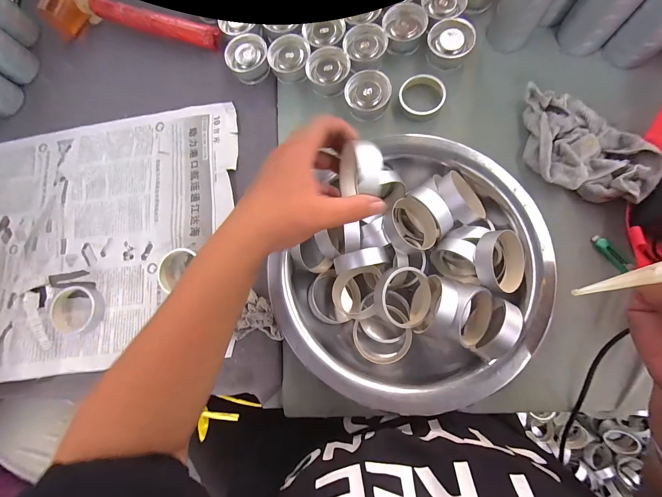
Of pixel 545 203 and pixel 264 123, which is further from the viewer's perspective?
pixel 264 123

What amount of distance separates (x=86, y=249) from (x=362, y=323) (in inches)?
16.42

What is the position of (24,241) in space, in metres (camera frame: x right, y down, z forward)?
(-0.465, -0.010, 0.443)

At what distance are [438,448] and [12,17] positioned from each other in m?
0.84

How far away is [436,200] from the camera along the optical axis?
321 millimetres

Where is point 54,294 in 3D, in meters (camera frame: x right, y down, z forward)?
(-0.383, 0.063, 0.404)

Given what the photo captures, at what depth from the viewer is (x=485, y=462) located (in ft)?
0.77

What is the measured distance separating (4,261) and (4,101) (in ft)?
0.82

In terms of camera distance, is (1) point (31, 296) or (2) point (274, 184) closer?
(2) point (274, 184)

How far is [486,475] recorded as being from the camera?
223 mm

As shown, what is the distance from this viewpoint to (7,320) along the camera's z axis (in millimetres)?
410

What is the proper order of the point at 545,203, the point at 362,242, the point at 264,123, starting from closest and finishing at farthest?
1. the point at 362,242
2. the point at 545,203
3. the point at 264,123

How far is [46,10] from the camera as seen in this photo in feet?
1.47

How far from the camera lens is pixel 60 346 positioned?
16.11 inches

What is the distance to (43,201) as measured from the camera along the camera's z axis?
45.1 cm

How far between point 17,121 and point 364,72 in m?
0.64

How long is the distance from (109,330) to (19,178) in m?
0.29

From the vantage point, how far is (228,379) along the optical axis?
1.254 ft

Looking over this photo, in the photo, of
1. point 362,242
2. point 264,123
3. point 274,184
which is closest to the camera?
point 274,184

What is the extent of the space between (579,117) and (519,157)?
7.8 centimetres

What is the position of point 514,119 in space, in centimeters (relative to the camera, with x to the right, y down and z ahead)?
(25.7, -18.1, 40.9)

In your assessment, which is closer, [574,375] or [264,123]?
[574,375]

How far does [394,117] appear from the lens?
43.1 cm
